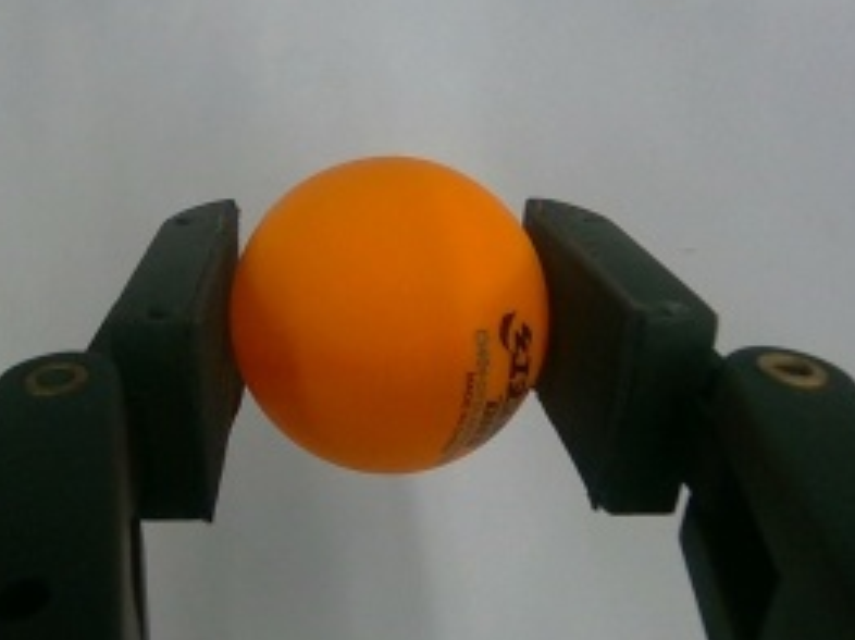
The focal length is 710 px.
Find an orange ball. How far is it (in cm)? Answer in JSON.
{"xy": [386, 288], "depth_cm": 8.5}
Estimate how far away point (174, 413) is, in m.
0.078
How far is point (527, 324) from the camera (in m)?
0.091
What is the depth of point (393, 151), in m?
0.202
